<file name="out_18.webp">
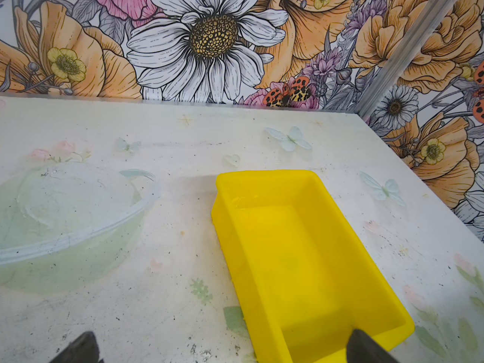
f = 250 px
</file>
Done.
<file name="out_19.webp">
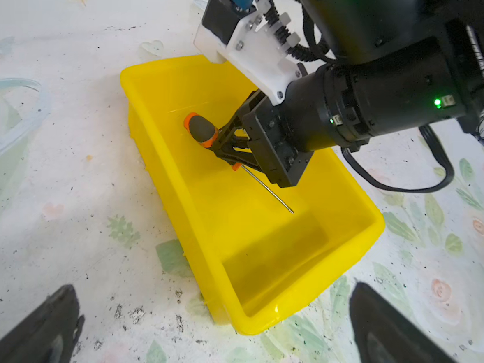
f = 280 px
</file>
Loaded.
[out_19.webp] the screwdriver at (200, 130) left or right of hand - left
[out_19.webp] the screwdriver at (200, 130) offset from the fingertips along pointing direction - 23 cm
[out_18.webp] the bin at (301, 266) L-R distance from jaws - right: 12 cm
